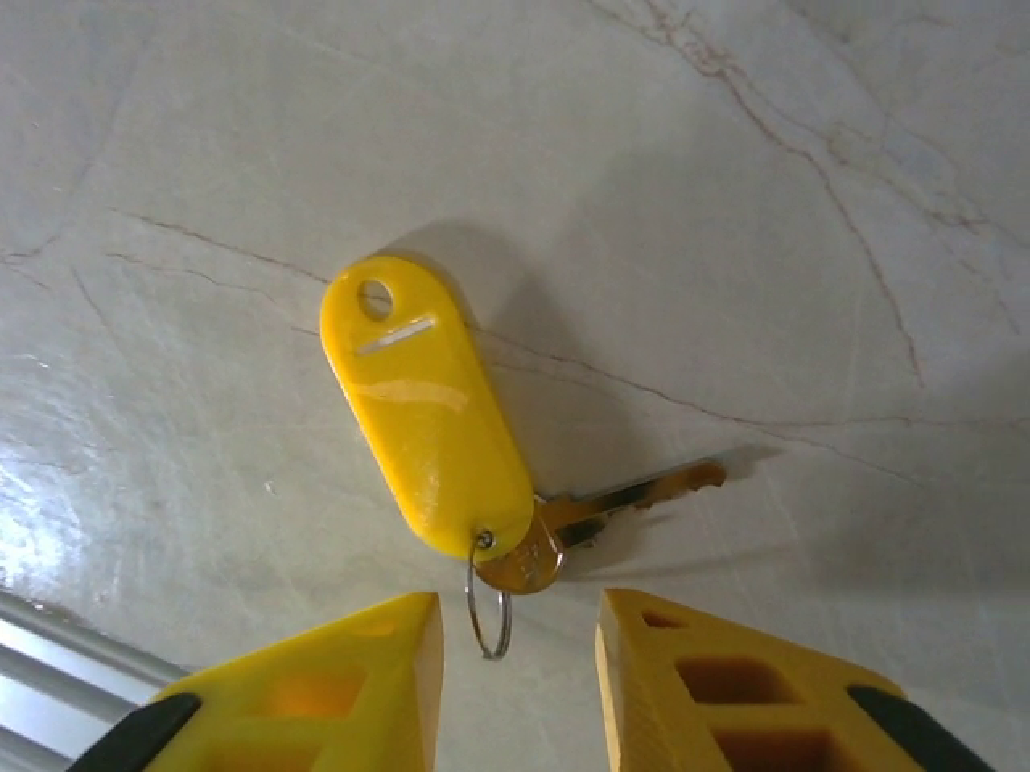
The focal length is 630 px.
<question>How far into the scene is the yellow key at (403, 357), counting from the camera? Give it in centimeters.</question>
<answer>9.1 centimeters</answer>
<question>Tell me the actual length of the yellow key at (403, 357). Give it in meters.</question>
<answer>0.048 meters</answer>
